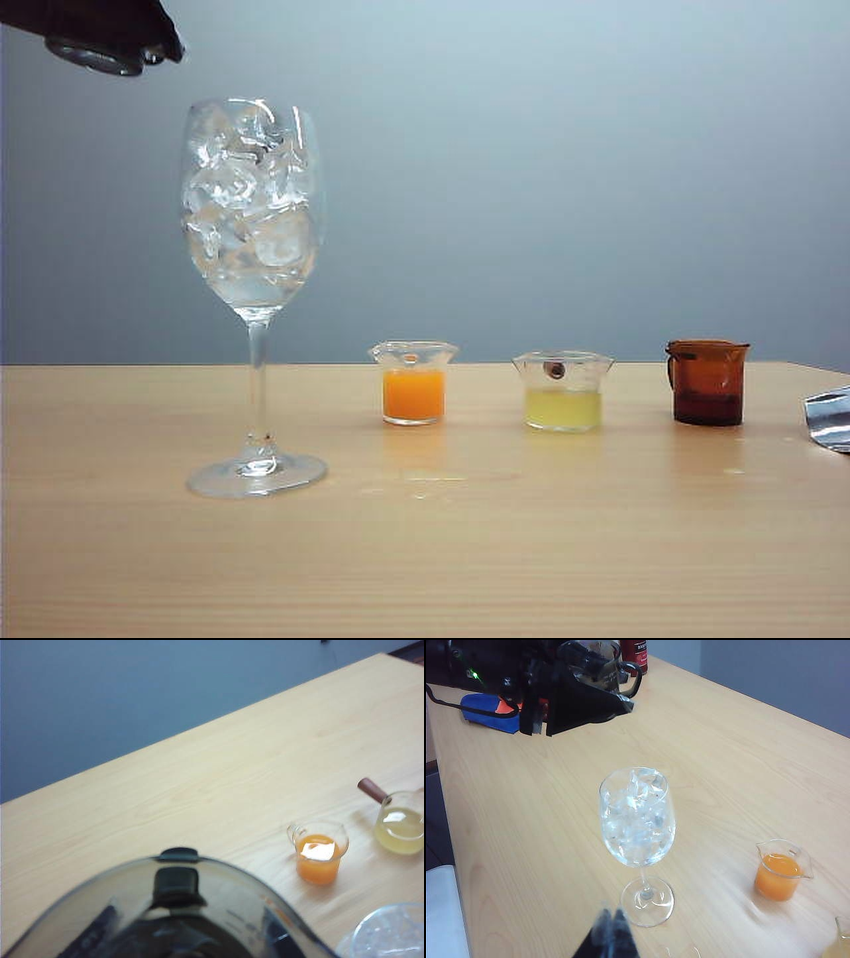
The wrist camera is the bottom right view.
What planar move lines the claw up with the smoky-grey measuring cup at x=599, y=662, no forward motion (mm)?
36 millimeters to the left and 41 millimeters up.

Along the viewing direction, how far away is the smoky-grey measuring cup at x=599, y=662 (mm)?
Its depth is about 289 millimeters.

